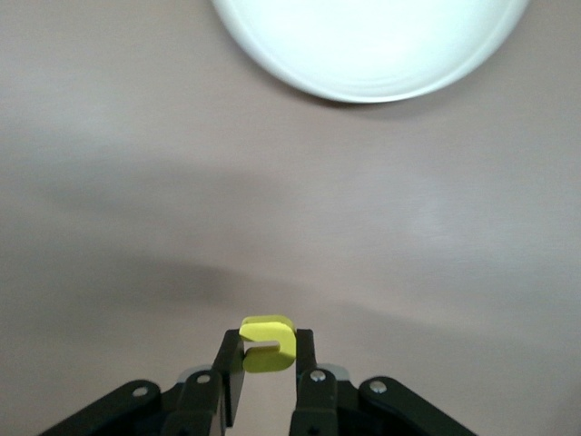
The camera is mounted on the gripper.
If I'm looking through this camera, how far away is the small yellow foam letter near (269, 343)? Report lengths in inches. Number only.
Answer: 6.0
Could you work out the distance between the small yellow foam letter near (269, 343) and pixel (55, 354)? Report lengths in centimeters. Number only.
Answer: 18.7
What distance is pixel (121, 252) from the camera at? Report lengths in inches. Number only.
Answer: 9.6
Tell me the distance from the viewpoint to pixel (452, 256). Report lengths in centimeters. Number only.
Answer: 25.0
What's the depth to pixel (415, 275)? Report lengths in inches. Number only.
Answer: 9.8
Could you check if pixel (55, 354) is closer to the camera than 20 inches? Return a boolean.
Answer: true
